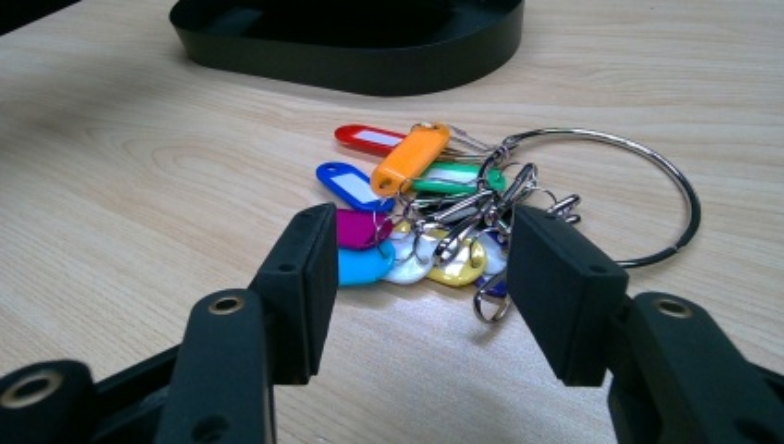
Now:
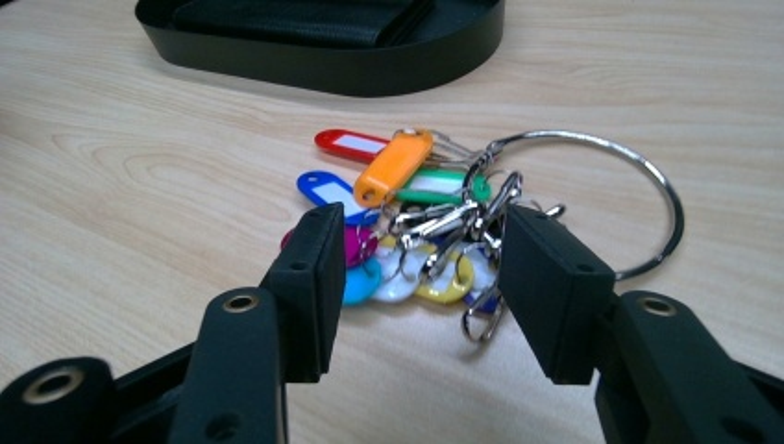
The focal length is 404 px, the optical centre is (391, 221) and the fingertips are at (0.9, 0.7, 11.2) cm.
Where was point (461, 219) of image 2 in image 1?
[475, 206]
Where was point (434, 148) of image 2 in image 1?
[450, 143]
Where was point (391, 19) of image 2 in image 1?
[412, 23]
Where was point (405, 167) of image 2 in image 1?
[422, 159]
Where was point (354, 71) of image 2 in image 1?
[374, 70]
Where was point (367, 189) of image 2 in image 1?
[383, 179]
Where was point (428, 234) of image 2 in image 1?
[442, 219]
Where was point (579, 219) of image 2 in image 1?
[594, 211]
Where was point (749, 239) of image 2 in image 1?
[769, 233]
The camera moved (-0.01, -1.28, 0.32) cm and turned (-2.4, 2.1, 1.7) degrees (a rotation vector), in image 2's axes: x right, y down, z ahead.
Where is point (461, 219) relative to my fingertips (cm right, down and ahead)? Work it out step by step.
In image 1: (475, 206)
Lens distortion: small
With the camera's turn undone = (475, 206) rotated by (2.4, -2.1, -1.7) degrees = (459, 187)
Disparity in y = 187 - 219 = -32 px
Pixels from centre = 187 - 221 = -34 px
Depth = (focal length · move down - pixels from centre · move ahead) / disparity = (404 · (-1.28) - (-34) · 0.32) / (-32) = (-517.12 - (-10.88)) / (-32) = -506.24 / (-32) = 15.8 cm
Right of the camera = (x - centre x) · depth / focal length = (461 - 391) · 15.8 / 404 = 2.7 cm
Down from the camera = (y - centre y) · depth / focal length = (219 - 221) · 15.8 / 404 = -0.1 cm
From the fingertips = (right, down, depth) - fingertips = (2.7, -0.1, 15.8) - (0.9, 0.7, 11.2) = (1.8, -0.8, 4.6) cm
Would the fingertips close on that exact spot? no
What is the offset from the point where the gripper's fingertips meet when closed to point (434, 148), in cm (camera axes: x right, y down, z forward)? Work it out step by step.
In image 1: (450, 143)
Lens distortion: small
With the camera's turn undone = (450, 143) rotated by (2.4, -2.1, -1.7) degrees = (433, 124)
Disparity in y = 124 - 148 = -24 px
Pixels from centre = 124 - 221 = -97 px
Depth = (focal length · move down - pixels from centre · move ahead) / disparity = (404 · (-1.28) - (-97) · 0.32) / (-24) = (-517.12 - (-31.04)) / (-24) = -486.08 / (-24) = 20.3 cm
Right of the camera = (x - centre x) · depth / focal length = (434 - 391) · 20.3 / 404 = 2.2 cm
Down from the camera = (y - centre y) · depth / focal length = (148 - 221) · 20.3 / 404 = -3.7 cm
From the fingertips = (right, down, depth) - fingertips = (2.2, -3.7, 20.3) - (0.9, 0.7, 11.2) = (1.3, -4.4, 9.1) cm
Would the fingertips close on that exact spot? no
